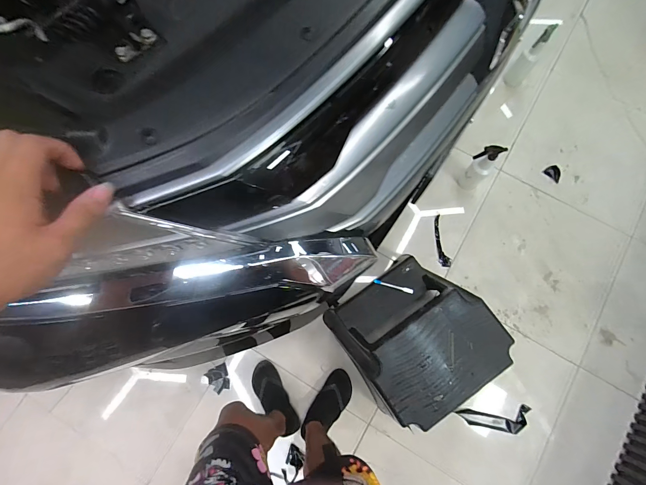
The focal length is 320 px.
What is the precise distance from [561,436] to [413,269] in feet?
2.853

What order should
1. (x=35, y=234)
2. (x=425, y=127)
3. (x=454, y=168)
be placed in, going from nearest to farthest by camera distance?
(x=35, y=234) < (x=425, y=127) < (x=454, y=168)

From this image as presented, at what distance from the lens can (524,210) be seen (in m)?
1.367

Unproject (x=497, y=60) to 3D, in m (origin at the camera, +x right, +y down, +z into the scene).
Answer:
(0.280, -0.292, 0.514)

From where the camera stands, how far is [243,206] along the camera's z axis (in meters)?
0.508

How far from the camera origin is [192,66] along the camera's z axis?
35.8 centimetres

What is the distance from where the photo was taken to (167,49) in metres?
0.365

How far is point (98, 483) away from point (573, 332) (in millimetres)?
1947

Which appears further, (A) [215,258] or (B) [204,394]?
(B) [204,394]

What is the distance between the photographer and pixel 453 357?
2.916ft

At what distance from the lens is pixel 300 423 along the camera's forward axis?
47.48 inches

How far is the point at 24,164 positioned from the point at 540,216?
1.608 m

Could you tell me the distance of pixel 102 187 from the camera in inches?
11.09

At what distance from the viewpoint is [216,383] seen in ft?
4.062

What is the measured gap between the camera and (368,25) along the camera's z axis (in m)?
0.366

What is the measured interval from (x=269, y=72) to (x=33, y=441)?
1.699 m

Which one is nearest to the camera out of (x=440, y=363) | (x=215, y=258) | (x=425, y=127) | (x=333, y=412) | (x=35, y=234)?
(x=35, y=234)

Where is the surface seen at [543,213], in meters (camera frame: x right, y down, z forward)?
(0.940, -0.122, 1.364)

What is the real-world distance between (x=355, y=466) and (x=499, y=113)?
153.8 centimetres

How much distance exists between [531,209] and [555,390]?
72.5 centimetres

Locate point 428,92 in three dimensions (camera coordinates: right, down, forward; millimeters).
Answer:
(143, -205, 437)

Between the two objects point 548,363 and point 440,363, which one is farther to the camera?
point 548,363

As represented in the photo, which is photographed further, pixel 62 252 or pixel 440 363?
pixel 440 363
